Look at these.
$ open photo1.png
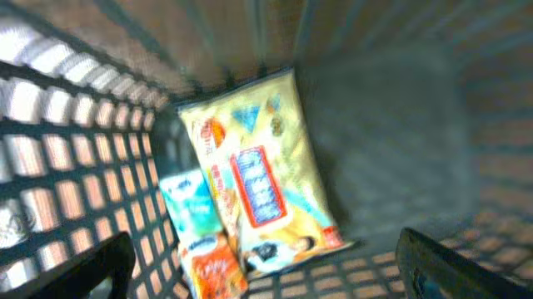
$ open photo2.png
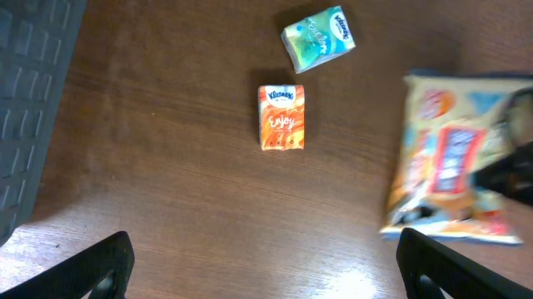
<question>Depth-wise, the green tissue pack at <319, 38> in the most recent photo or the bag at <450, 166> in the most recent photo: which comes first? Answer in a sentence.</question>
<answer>The green tissue pack at <319, 38> in the most recent photo and the bag at <450, 166> in the most recent photo differ in depth, and the closer of them is the green tissue pack.</answer>
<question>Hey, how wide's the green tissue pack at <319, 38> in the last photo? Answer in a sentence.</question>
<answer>The width across the green tissue pack at <319, 38> in the last photo works out to 7.4 cm.</answer>
